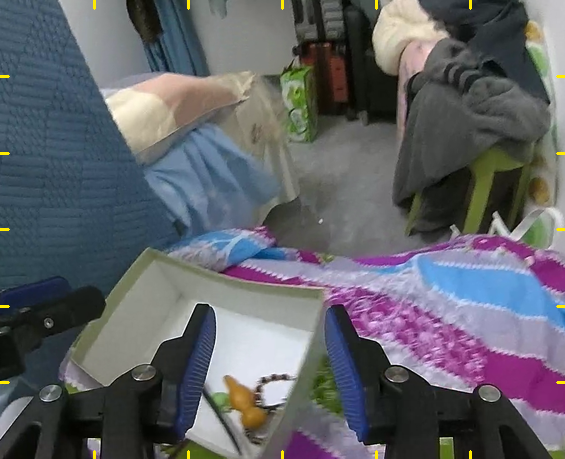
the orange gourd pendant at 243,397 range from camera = 322 mm
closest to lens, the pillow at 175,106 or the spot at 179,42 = The pillow at 175,106
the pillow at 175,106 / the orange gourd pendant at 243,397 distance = 473 mm
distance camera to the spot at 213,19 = 2020 mm
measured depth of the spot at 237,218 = 708 mm
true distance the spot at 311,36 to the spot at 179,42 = 1277 mm
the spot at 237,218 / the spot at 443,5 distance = 920 mm
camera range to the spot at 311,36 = 1398 mm
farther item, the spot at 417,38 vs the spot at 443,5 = The spot at 417,38
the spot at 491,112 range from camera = 542 mm
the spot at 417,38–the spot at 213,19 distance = 1797 mm
